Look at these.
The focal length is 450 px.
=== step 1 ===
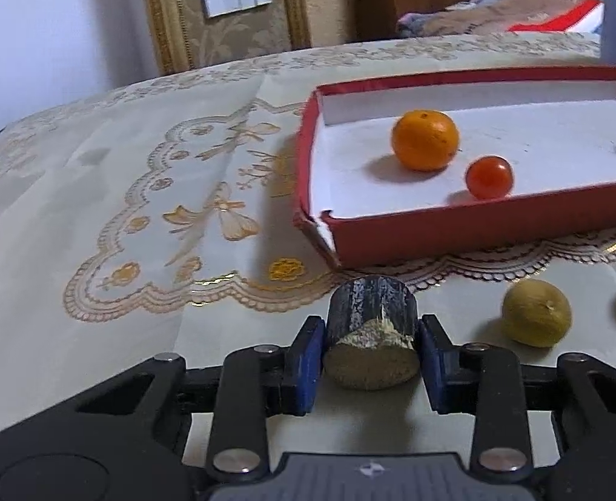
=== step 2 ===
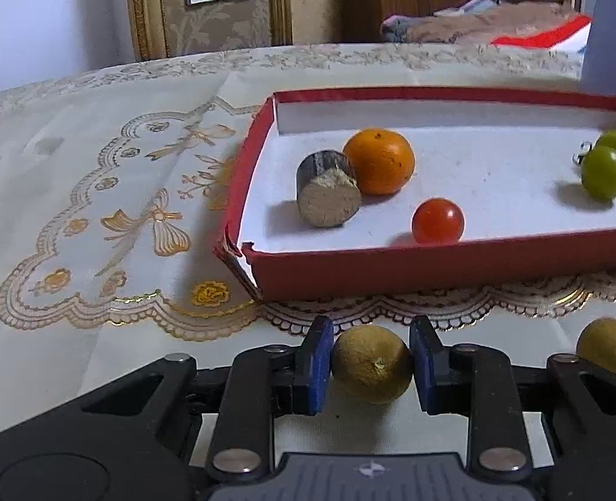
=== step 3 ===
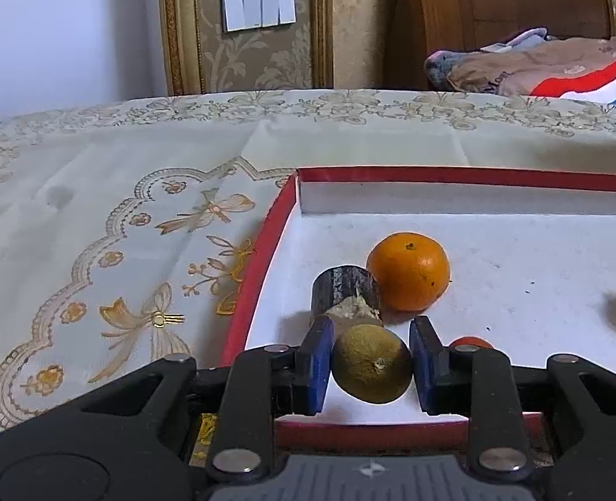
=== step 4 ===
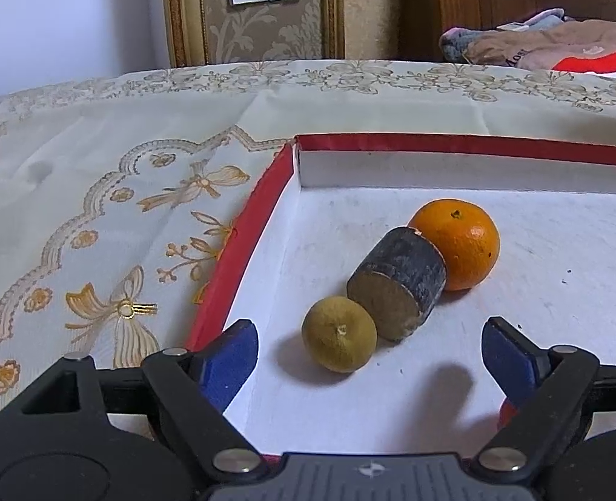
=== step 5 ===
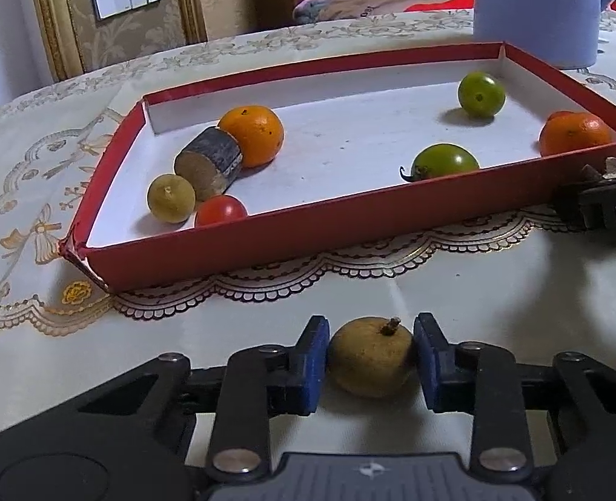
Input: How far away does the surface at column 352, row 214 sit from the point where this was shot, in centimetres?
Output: 19.9
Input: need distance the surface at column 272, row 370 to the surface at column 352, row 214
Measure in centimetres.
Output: 10.8
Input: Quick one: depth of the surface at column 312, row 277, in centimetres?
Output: 20.5
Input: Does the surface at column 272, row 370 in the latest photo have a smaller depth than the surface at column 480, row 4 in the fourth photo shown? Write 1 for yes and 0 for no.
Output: 1
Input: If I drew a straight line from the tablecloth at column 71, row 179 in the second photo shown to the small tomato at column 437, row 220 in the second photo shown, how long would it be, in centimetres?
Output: 27.4
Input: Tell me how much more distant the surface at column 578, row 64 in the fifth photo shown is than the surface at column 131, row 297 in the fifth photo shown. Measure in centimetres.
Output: 17.9
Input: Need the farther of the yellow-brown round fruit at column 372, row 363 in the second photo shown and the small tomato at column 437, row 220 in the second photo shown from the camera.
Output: small tomato
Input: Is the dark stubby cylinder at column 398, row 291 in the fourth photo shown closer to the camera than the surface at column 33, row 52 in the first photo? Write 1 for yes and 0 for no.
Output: 1
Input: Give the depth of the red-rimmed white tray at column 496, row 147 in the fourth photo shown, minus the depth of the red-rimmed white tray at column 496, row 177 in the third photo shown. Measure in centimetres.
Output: -4.4
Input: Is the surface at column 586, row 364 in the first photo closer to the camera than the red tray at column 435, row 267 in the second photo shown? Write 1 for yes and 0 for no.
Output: 1
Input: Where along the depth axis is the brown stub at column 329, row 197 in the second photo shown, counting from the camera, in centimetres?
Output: 23.3
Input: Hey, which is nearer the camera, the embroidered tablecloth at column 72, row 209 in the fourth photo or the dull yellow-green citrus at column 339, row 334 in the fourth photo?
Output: dull yellow-green citrus
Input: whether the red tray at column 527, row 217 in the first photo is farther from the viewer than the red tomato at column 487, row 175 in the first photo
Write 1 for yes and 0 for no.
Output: 0
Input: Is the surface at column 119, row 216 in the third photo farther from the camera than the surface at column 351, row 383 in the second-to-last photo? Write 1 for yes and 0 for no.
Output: 1
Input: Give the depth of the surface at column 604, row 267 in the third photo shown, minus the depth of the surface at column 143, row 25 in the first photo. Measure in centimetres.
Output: -54.8
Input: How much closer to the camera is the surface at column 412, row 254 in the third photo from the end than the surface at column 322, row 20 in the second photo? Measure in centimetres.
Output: 90.8
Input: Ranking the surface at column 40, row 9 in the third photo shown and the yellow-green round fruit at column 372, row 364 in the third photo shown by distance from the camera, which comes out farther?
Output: surface at column 40, row 9 in the third photo shown
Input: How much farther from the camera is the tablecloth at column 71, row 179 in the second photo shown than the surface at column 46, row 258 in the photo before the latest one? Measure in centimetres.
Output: 8.2
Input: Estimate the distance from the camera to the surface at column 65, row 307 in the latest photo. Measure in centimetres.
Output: 20.9
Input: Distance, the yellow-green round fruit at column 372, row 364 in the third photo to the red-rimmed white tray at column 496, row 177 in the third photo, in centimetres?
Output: 21.5
